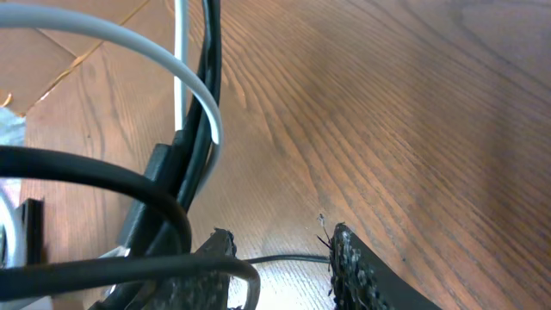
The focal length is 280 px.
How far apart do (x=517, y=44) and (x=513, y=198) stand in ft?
0.491

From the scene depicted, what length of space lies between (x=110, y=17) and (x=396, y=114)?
711mm

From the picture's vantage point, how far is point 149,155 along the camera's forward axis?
413 mm

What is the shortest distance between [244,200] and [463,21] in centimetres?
30.0

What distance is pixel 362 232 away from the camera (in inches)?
9.51

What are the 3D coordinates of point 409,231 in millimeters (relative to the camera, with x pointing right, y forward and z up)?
(112, 227, -63)

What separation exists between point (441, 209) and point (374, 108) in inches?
4.57

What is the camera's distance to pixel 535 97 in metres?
0.230

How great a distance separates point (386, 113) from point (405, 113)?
0.018 metres

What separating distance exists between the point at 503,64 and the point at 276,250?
0.890 feet

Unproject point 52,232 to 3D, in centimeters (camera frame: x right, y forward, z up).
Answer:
(-34.5, 43.4, -12.4)

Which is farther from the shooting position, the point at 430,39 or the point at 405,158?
the point at 430,39

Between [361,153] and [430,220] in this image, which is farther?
[361,153]

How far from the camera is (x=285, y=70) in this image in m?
0.370

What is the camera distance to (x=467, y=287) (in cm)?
19.6

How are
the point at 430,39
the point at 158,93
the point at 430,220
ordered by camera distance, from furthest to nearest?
the point at 158,93 → the point at 430,39 → the point at 430,220

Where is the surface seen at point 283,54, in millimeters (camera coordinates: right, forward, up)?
(15, 385, 136)

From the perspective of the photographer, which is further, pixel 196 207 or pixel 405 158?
pixel 196 207

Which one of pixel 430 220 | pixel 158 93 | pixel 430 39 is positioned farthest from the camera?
pixel 158 93

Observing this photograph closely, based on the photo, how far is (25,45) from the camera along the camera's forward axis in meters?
0.627

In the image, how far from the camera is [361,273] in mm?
64

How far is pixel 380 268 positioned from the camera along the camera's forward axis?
6.5cm

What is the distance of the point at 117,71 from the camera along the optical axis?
1.906 feet
